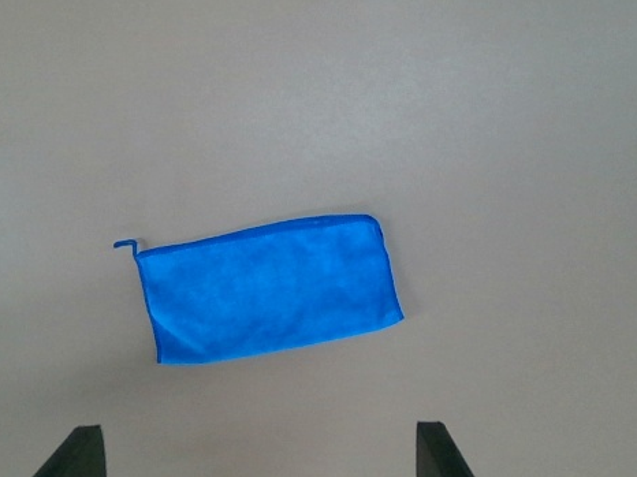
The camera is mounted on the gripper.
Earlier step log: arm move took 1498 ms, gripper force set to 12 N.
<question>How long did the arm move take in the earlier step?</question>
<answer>1498 ms</answer>
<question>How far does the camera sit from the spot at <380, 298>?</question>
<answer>about 25 inches</answer>
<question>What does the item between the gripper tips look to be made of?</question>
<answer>Soft fabric, likely microfiber</answer>
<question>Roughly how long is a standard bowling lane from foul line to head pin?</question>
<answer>It's about 18.3 m (60 ft) from the foul line to the head pin.</answer>
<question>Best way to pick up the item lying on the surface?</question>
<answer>Pinch a fold or edge</answer>
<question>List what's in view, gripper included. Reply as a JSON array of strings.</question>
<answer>["blue folded cloth", "two dark gripper fingertips", "plain grey surface"]</answer>
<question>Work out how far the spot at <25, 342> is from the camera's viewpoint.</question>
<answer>about 24 inches</answer>
